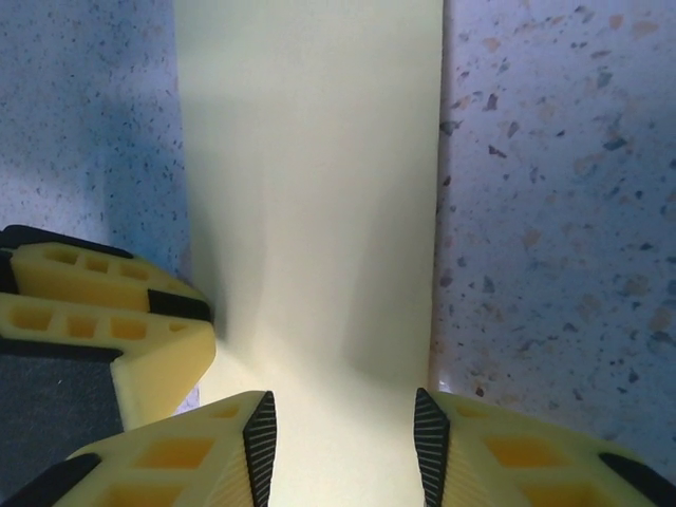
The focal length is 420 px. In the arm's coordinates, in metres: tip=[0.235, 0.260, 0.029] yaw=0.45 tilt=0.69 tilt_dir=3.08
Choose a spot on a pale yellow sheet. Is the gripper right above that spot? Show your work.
Pale yellow sheet: pixel (311, 97)
Going straight down, the gripper lands at: (392, 377)
Error right in the picture: about -0.024 m
Error up in the picture: about 0.075 m
Picture right, in the arm's axes = (cos(yaw), sin(yaw)) = (cos(0.45), sin(0.45)) = (0.900, 0.435)
Picture up, in the arm's axes = (-sin(yaw), cos(yaw)) = (-0.435, 0.900)
Move = error right * picture right + error up * picture up = -0.024 * (0.900, 0.435) + 0.075 * (-0.435, 0.900) = (-0.054, 0.057) m
New position = tip + move = (0.235, 0.260) + (-0.054, 0.057) = (0.181, 0.317) m
Length of the move = sqrt((-0.054)^2 + 0.057^2) = 0.079 m
Lined up (within 0.02 m)? 0.079 >= 0.02, so no
